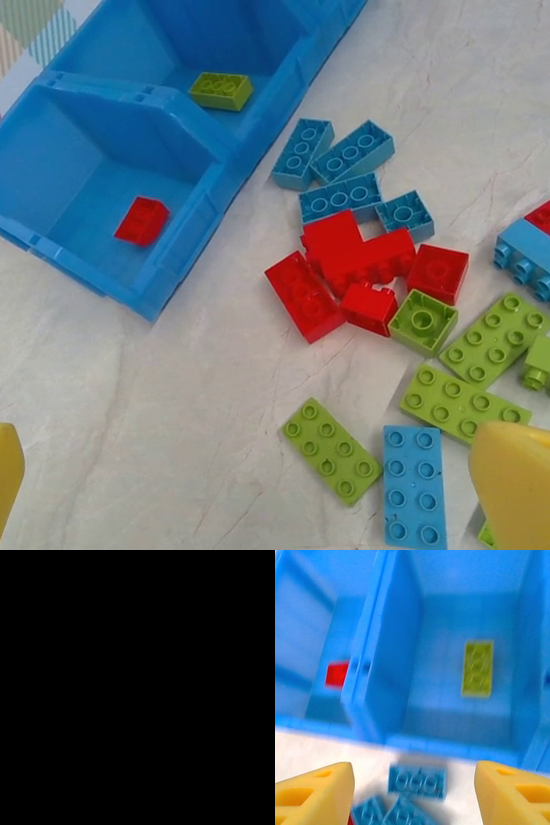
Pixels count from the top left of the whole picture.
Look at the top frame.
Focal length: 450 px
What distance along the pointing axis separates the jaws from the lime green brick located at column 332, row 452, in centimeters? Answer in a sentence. Along where the gripper points, the separation between its tips and the lime green brick located at column 332, row 452 is 13.8 centimeters.
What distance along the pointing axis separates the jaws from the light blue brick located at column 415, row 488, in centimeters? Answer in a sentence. Along where the gripper points, the separation between its tips and the light blue brick located at column 415, row 488 is 10.4 centimeters.
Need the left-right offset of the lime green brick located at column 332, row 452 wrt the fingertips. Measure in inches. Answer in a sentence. I need to move sideways to line up with the lime green brick located at column 332, row 452, and the move is 2.2 inches to the right.
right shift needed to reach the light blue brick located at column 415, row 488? Yes
